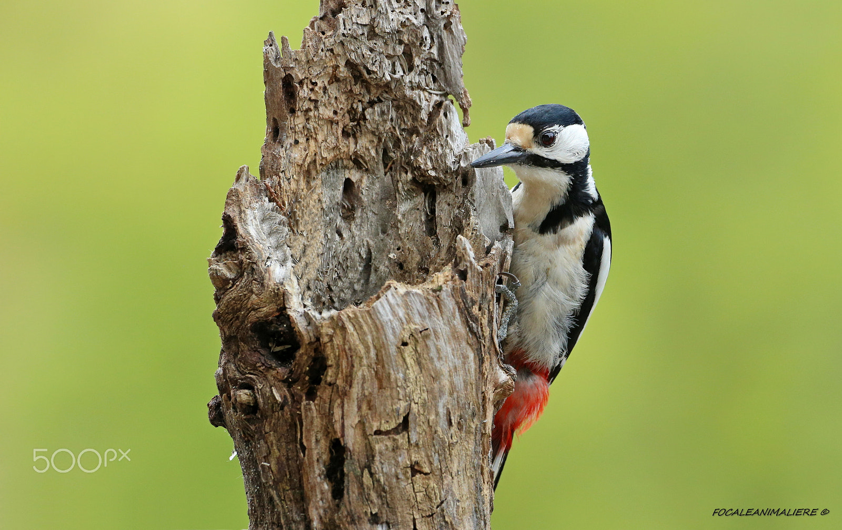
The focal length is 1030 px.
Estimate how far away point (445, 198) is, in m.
0.452
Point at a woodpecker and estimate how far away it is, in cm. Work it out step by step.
Pixel: (548, 256)
Endpoints: (494, 486), (558, 105)
Size in the image = √((558 - 494)² + (486 - 105)²) = 386 px
Real size ≈ 18.5 cm
Distance from the camera = focal length · real size / size in the image = 1030 · 18.5 / 386 = 49.4 cm
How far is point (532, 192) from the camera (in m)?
0.492
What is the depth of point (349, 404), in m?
0.394
